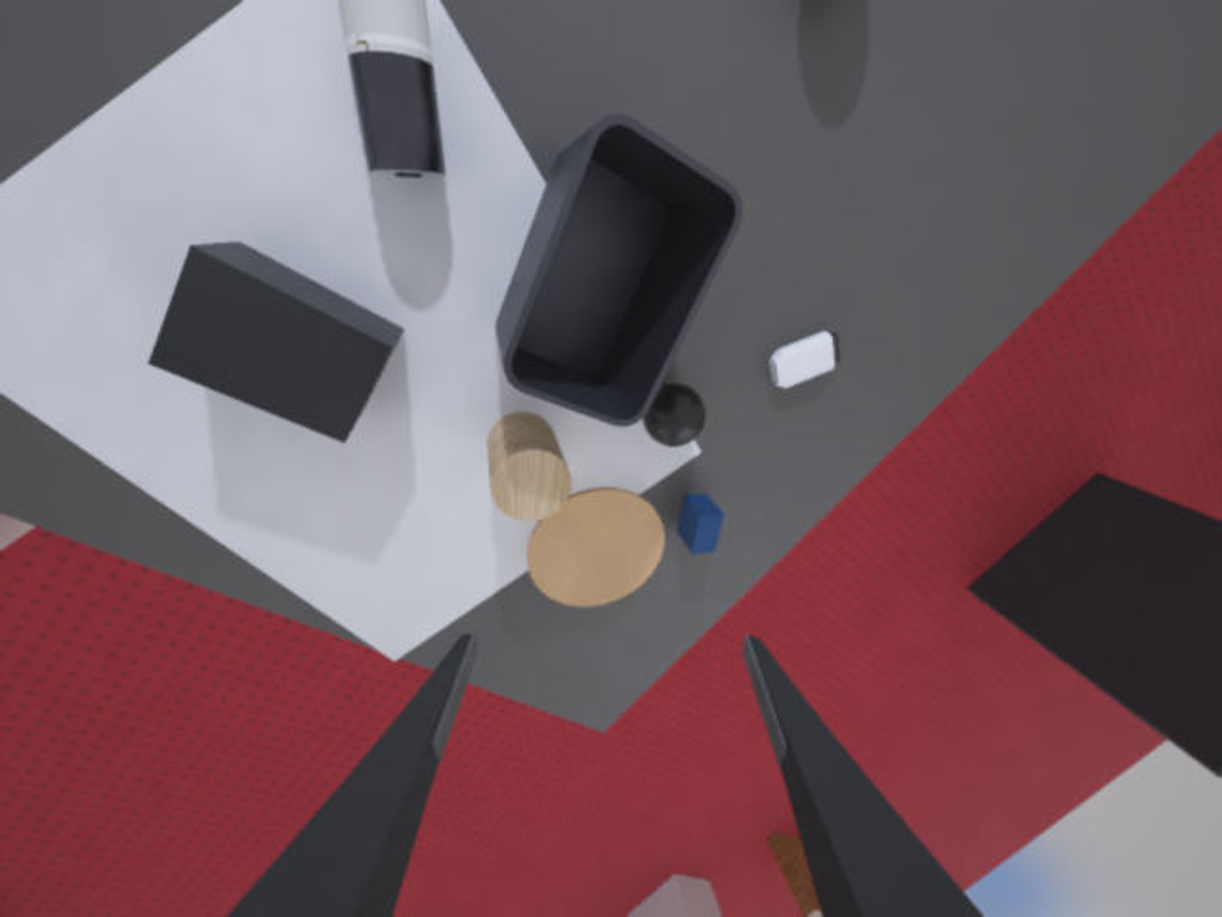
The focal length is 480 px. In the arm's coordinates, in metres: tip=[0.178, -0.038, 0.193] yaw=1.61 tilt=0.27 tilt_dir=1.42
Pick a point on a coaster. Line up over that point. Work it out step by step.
Coaster: at (596, 547)
Going straight down, the gripper lands at: (560, 490)
Gap right in the picture ~ 0.033 m
Gap up in the picture ~ -0.081 m
Picture right, in the arm's axes = (cos(yaw), sin(yaw)) = (cos(1.61), sin(1.61)) = (-0.039, 0.999)
Picture up, in the arm's axes = (-sin(yaw), cos(yaw)) = (-0.999, -0.039)
Move = gap right * picture right + gap up * picture up = 0.033 * (-0.039, 0.999) + (-0.081) * (-0.999, -0.039) = (0.080, 0.036) m
Goal = tip + move = (0.178, -0.038) + (0.080, 0.036) = (0.258, -0.002) m
Distance to move = sqrt(0.080**2 + 0.036**2) = 0.088 m
Lined up before moving (within 0.02 m)? 0.088 >= 0.02, so no
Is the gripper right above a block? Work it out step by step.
Block: at (699, 524)
Going straight down, the gripper lands at: (560, 490)
Gap right in the picture ~ 0.101 m
Gap up in the picture ~ -0.057 m
Picture right, in the arm's axes = (cos(yaw), sin(yaw)) = (cos(1.61), sin(1.61)) = (-0.039, 0.999)
Picture up, in the arm's axes = (-sin(yaw), cos(yaw)) = (-0.999, -0.039)
Move = gap right * picture right + gap up * picture up = 0.101 * (-0.039, 0.999) + (-0.057) * (-0.999, -0.039) = (0.053, 0.103) m
Goal = tip + move = (0.178, -0.038) + (0.053, 0.103) = (0.231, 0.065) m
Distance to move = sqrt(0.053**2 + 0.103**2) = 0.116 m
Lined up (within 0.02 m)? 0.116 >= 0.02, so no
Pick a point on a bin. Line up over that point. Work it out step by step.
Bin: at (613, 270)
Going straight down, the gripper lands at: (560, 490)
Gap right in the picture ~ 0.043 m
Gap up in the picture ~ 0.106 m
Picture right, in the arm's axes = (cos(yaw), sin(yaw)) = (cos(1.61), sin(1.61)) = (-0.039, 0.999)
Picture up, in the arm's axes = (-sin(yaw), cos(yaw)) = (-0.999, -0.039)
Move = gap right * picture right + gap up * picture up = 0.043 * (-0.039, 0.999) + 0.106 * (-0.999, -0.039) = (-0.108, 0.039) m
Goal = tip + move = (0.178, -0.038) + (-0.108, 0.039) = (0.070, 0.001) m
Distance to move = sqrt((-0.108)**2 + 0.039**2) = 0.115 m
Lined up before moving (within 0.02 m)? 0.115 >= 0.02, so no
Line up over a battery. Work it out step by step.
Battery: at (394, 86)
Going straight down, the gripper lands at: (560, 490)
Gap right in the picture ~ -0.055 m
Gap up in the picture ~ 0.177 m
Picture right, in the arm's axes = (cos(yaw), sin(yaw)) = (cos(1.61), sin(1.61)) = (-0.039, 0.999)
Picture up, in the arm's axes = (-sin(yaw), cos(yaw)) = (-0.999, -0.039)
Move = gap right * picture right + gap up * picture up = -0.055 * (-0.039, 0.999) + 0.177 * (-0.999, -0.039) = (-0.175, -0.062) m
Goal = tip + move = (0.178, -0.038) + (-0.175, -0.062) = (0.003, -0.100) m
Distance to move = sqrt((-0.175)**2 + (-0.062)**2) = 0.186 m
Lined up before moving (within 0.02 m)? 0.186 >= 0.02, so no
